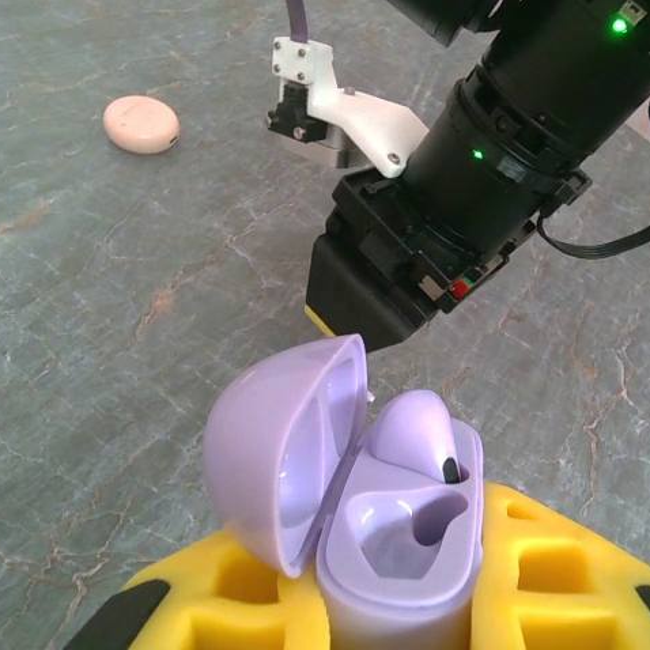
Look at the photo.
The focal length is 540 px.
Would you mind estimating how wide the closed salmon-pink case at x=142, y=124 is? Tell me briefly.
0.049 m
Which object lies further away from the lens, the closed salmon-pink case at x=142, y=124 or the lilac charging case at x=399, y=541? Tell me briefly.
Farther: the closed salmon-pink case
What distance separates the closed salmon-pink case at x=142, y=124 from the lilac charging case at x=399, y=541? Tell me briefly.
My estimate is 0.387 m.
